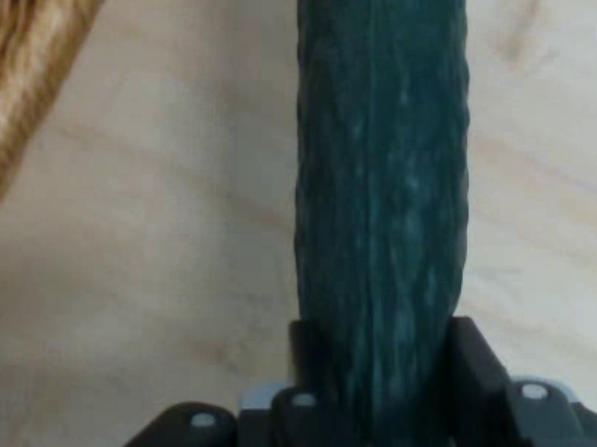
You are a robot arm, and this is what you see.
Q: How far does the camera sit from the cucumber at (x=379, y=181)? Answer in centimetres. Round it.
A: 18 centimeters
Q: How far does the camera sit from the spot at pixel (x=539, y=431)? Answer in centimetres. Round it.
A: 13 centimeters
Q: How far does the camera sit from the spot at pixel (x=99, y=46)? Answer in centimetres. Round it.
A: 28 centimeters
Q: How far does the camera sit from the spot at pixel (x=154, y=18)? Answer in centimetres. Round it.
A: 28 centimeters
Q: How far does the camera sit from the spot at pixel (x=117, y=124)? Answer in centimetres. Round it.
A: 27 centimeters
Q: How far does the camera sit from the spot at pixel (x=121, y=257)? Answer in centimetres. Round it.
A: 27 centimeters
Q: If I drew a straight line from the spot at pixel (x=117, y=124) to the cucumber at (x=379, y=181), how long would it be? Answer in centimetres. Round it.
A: 12 centimeters
